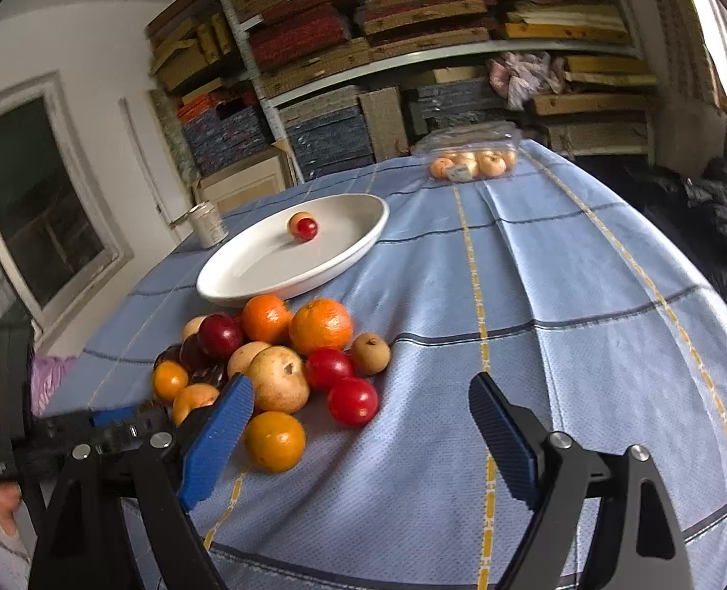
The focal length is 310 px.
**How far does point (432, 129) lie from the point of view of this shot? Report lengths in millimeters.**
Its depth is about 1228 mm.

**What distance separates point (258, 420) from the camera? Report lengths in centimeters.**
16.2 cm or so.

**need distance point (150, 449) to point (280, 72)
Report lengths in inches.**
About 60.7 in apart.

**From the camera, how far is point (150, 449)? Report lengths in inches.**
2.4 in, roughly.

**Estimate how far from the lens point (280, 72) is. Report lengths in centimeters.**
Around 112.6 cm.

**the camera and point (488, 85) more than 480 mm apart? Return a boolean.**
true

